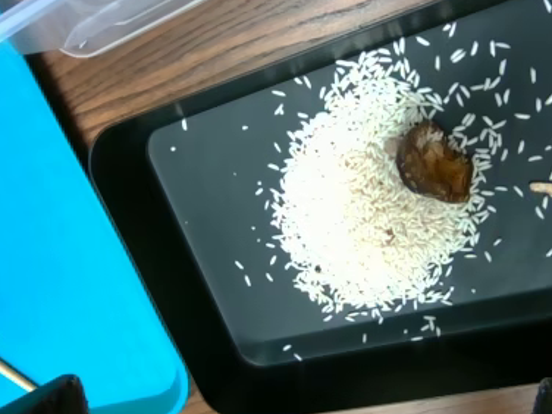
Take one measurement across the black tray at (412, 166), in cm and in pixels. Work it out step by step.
Actual span ≈ 19.3 cm
Edge pixels: (392, 20), (444, 392)
Span in pixels = √((444 - 392)² + (392 - 20)²) = 376 px
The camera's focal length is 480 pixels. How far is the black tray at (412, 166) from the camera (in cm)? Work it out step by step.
Distance = focal length × actual span / span in pixels = 480 × 19.3 / 376 = 24.6 cm
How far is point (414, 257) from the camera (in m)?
0.264
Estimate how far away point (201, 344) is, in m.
0.297
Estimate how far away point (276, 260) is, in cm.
28.4
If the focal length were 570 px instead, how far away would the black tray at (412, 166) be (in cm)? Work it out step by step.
Distance = focal length × actual span / span in pixels = 570 × 19.3 / 376 = 29.3 cm
